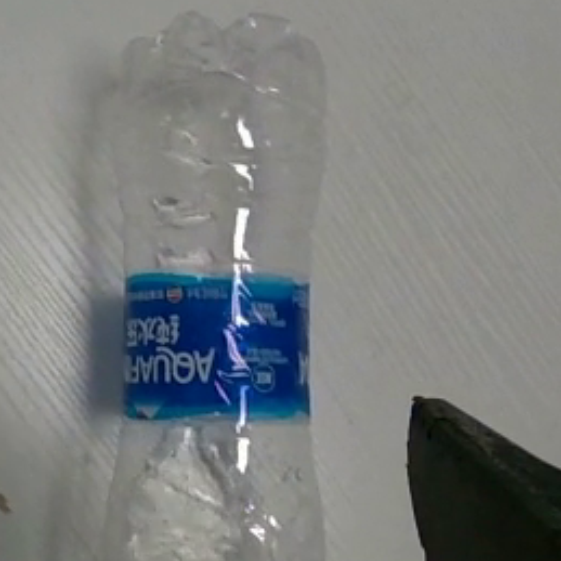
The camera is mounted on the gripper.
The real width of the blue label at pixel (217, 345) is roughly 2.1 inches.
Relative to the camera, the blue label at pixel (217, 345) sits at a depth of 9.2 inches.
